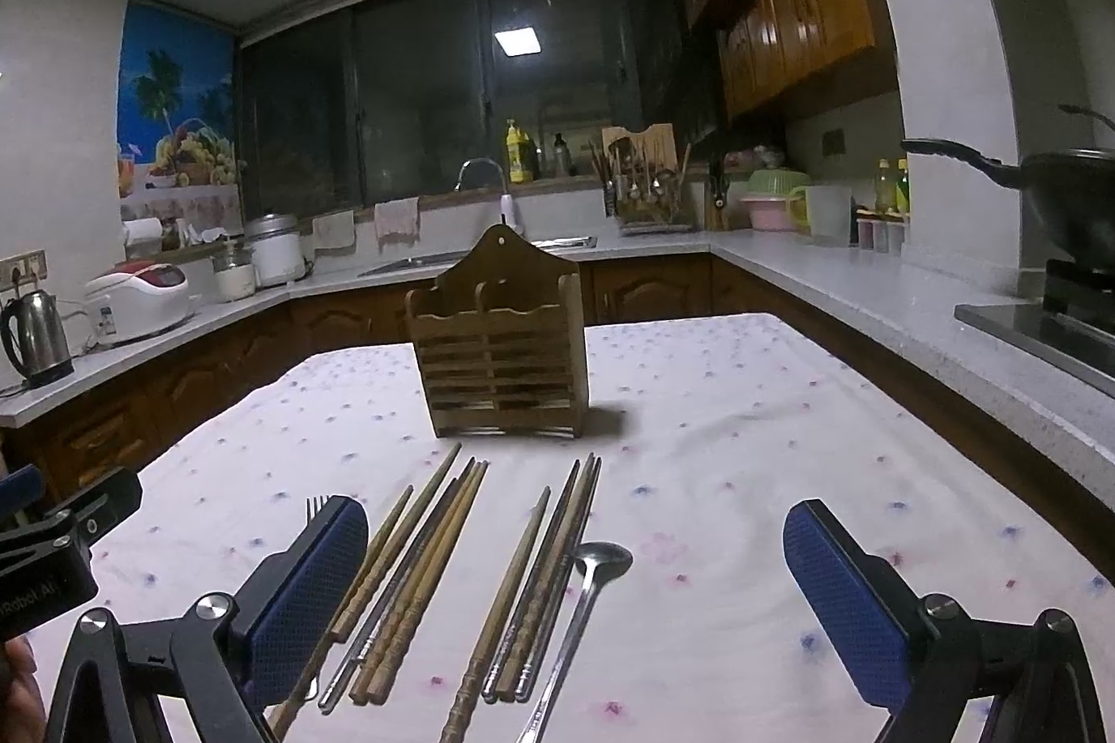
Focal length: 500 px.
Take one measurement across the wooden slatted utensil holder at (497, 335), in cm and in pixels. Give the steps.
Physical size ≈ 18.9 cm
Edge pixels: (488, 229), (503, 431)
Size in pixels = sqrt((503 - 488)^2 + (431 - 229)^2) = 203 px
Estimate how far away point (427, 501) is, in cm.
34.7
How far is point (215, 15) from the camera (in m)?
1.588
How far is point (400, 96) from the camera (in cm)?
201.9
